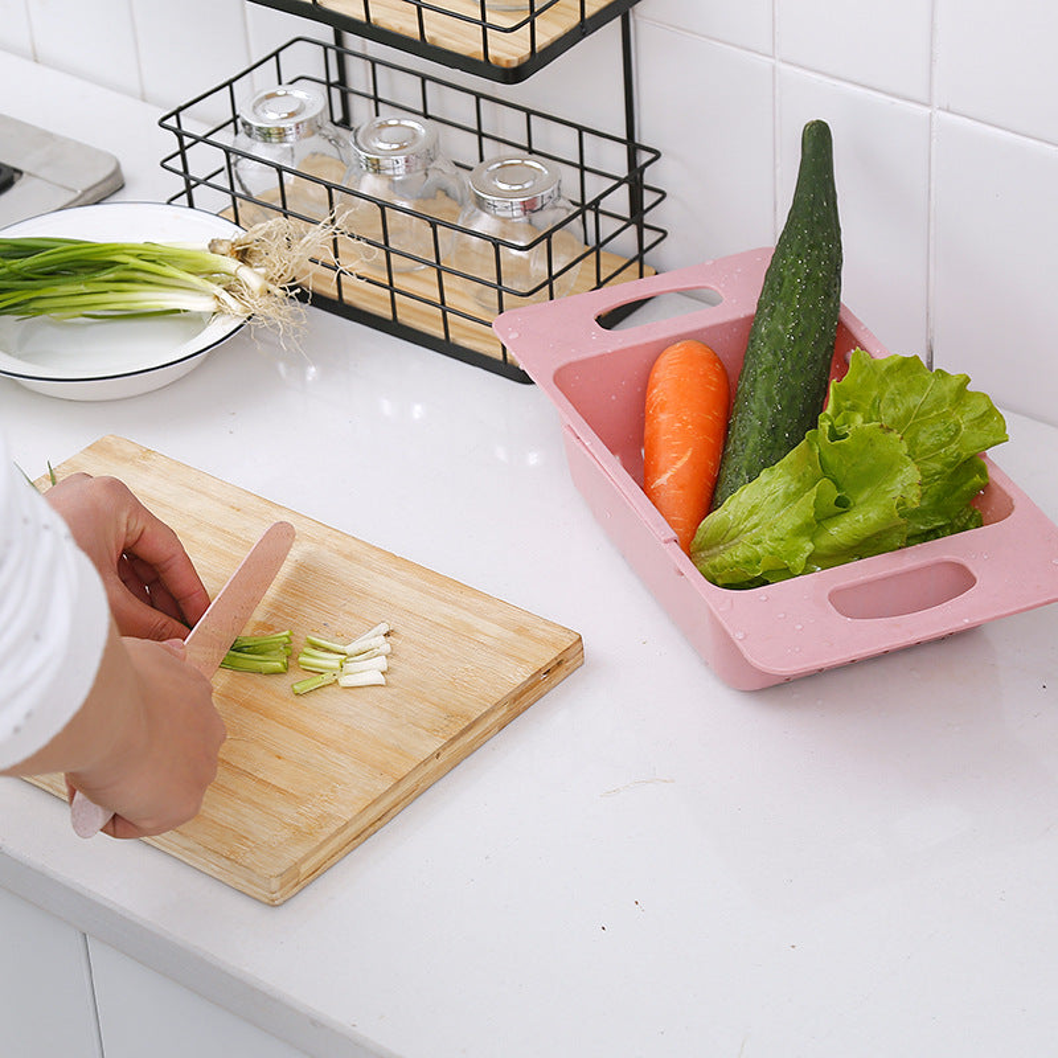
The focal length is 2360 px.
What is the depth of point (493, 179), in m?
1.571
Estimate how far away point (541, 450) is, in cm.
155.2
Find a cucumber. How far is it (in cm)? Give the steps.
Location: (790, 327)
Edges: (716, 507), (829, 128)
Size in pixels = √((829 − 716)² + (507 − 128)²) = 395 px
Physical size ≈ 23.8 cm
Distance from the camera = focal length × physical size ÷ size in pixels = 2360 × 23.8 ÷ 395 = 142.2 cm
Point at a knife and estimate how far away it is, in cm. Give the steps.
Location: (213, 635)
Edges: (76, 833), (290, 524)
Size in pixels = √((290 − 76)² + (833 − 524)²) = 376 px
Physical size ≈ 21.7 cm
Distance from the camera = focal length × physical size ÷ size in pixels = 2360 × 21.7 ÷ 376 = 136.2 cm
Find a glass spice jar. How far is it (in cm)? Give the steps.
Location: (516, 234)
Edges: (515, 155), (516, 306)
Size in pixels = √((516 − 515)² + (306 − 155)²) = 151 px
Physical size ≈ 10.2 cm
Distance from the camera = focal length × physical size ÷ size in pixels = 2360 × 10.2 ÷ 151 = 159.4 cm
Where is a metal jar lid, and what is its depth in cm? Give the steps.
Location: (515, 185)
Edges: (471, 187), (560, 183)
Size in pixels = √((560 − 471)² + (187 − 183)²) = 89 px
Physical size ≈ 5.9 cm
Distance from the camera = focal length × physical size ÷ size in pixels = 2360 × 5.9 ÷ 89 = 156.4 cm
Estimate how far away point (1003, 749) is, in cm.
132.4
